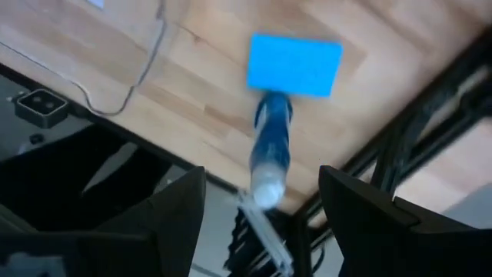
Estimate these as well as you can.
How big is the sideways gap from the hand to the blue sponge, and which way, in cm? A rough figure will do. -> Looks like 5cm to the right.
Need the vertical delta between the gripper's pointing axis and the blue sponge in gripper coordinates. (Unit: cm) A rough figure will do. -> Shift 3cm up to line up.
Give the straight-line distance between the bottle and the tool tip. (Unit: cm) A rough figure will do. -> Looks like 12cm.
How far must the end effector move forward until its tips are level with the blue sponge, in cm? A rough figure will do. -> That'd be 21cm.
